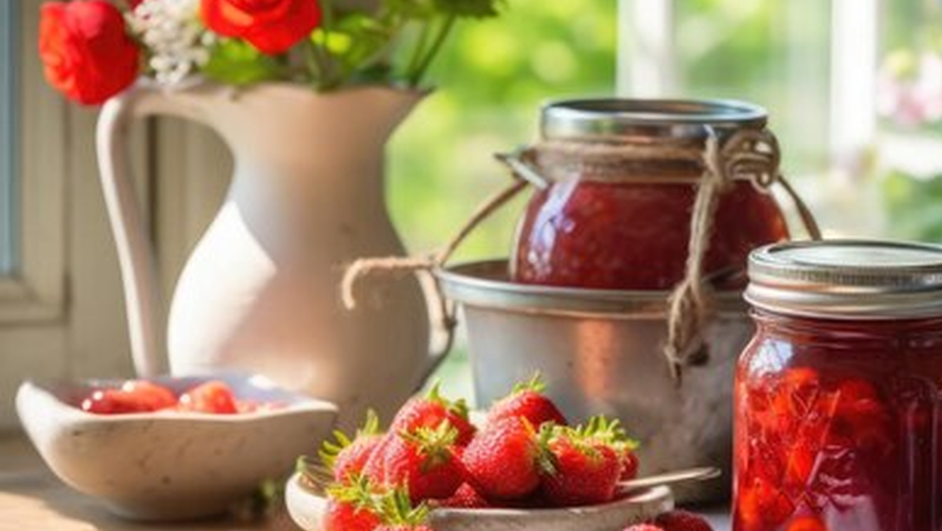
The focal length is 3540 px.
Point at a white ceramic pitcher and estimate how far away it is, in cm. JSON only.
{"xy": [281, 247], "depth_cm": 140.6}
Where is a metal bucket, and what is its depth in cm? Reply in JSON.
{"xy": [604, 361], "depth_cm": 133.6}
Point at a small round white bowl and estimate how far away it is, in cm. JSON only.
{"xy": [171, 444], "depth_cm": 130.1}
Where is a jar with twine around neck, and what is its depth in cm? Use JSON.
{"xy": [638, 205], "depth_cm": 135.3}
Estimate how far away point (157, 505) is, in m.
1.32
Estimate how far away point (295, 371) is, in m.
1.41
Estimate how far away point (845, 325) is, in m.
1.21
